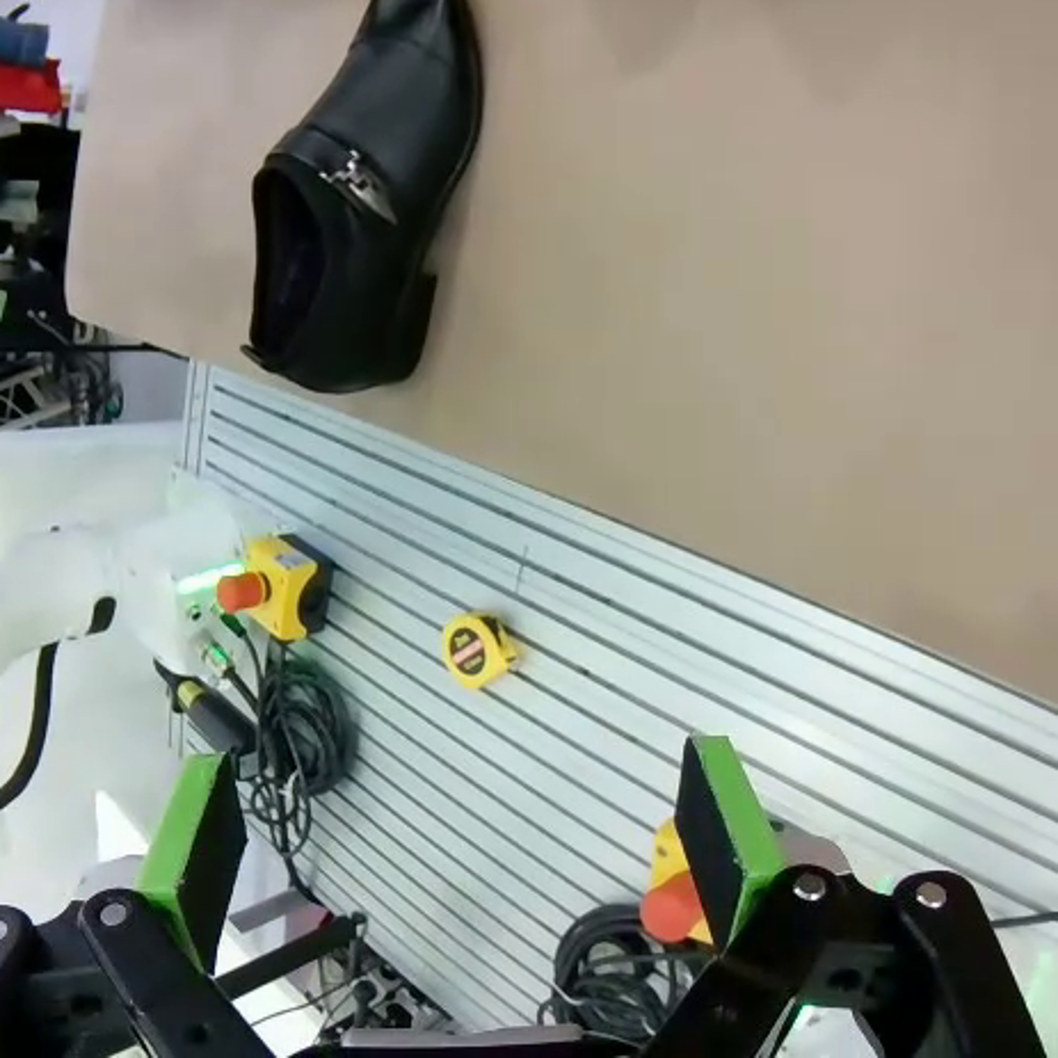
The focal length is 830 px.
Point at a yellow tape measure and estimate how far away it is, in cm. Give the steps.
Location: (478, 652)
Edge pixels: (457, 620), (495, 677)
Apparent size = sqrt((495 - 457)^2 + (677 - 620)^2) = 69 px
Physical size: about 5.6 cm
Depth = focal length * physical size / apparent size = 830 * 5.6 / 69 = 67.4 cm
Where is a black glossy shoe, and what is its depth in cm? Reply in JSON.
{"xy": [350, 190], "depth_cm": 41.6}
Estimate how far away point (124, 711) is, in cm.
194.1
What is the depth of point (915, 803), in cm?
43.9
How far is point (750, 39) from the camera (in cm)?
32.2
